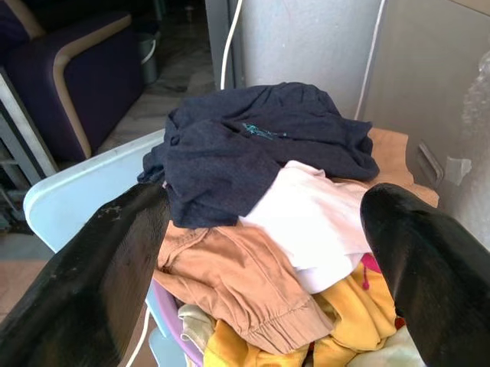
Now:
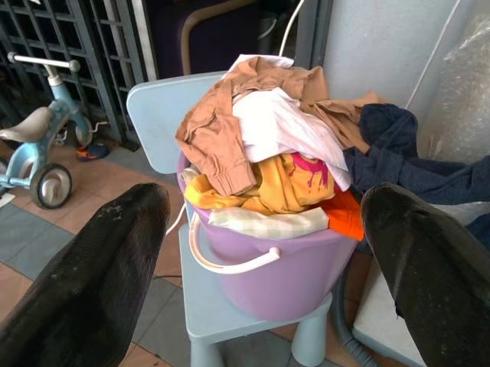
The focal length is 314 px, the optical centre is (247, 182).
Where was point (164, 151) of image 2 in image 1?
hidden
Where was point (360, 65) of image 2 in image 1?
[285, 77]
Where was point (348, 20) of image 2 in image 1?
[262, 32]
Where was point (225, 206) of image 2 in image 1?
out of view
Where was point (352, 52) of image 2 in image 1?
[273, 65]
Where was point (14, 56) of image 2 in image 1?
out of view
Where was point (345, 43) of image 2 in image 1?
[264, 57]
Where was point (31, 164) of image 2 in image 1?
out of view
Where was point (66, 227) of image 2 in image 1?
out of view
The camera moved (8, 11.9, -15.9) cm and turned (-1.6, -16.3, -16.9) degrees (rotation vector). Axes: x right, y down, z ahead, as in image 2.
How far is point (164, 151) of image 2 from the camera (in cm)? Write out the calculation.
Match in image 1: hidden, so can't triangulate
Depth by eye: about 63.9 cm
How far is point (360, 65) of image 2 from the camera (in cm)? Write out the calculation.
Match in image 1: (285, 77)
Lens distortion: small
Without the rotation = (285, 77) rotated by (1.6, 16.3, 16.9) degrees = (416, 88)
Parallax in x = 416 - 360 = 56 px
Pixels from centre = 416 - 247 = 169 px
Depth = (focal length * move right - pixels from centre * move ahead) / parallax = (314 * 8 - 169 * (-15.9)) / 56 = (2512 - (-2687.1)) / 56 = 5199.1 / 56 = 92.8 cm
